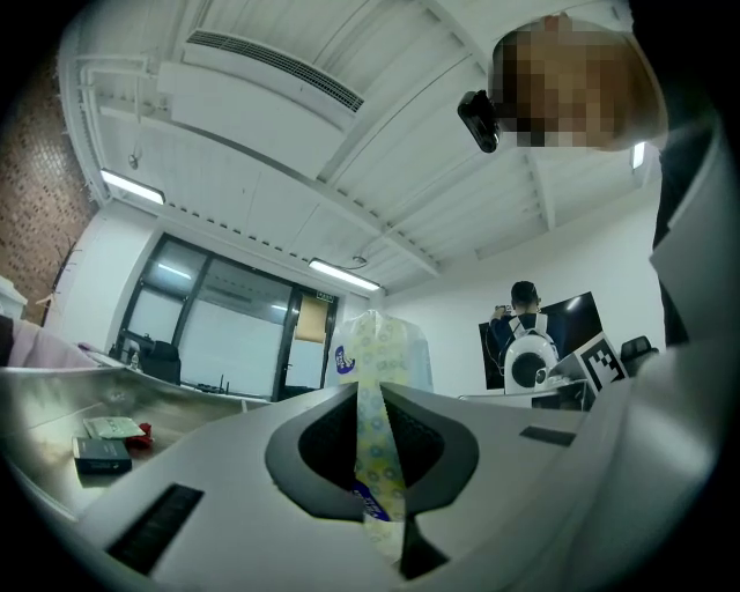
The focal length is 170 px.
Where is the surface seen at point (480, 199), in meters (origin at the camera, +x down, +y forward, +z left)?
(-1.144, 1.771, -1.377)

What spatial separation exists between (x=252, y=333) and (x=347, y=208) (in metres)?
2.481

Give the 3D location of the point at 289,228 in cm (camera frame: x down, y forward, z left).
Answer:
(-95.1, 236.4, 115.2)

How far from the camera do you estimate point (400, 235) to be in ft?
8.218

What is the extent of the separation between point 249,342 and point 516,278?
435.5 cm

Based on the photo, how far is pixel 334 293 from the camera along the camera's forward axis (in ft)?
12.206

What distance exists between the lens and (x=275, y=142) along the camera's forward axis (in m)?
1.031

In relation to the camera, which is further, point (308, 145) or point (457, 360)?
point (457, 360)

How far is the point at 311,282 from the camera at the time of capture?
3.440 metres

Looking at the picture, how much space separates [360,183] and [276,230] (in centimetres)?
148.5

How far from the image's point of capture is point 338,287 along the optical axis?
3.621 m

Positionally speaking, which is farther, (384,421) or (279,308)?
(279,308)

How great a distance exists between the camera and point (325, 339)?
3.467 meters

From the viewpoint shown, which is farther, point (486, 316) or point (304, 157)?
point (486, 316)

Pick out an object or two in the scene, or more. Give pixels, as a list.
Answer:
- packet (387, 346)

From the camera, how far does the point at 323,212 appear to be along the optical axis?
2093mm

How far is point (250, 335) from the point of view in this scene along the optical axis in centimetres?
255.3

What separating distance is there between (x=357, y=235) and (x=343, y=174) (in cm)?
96.4
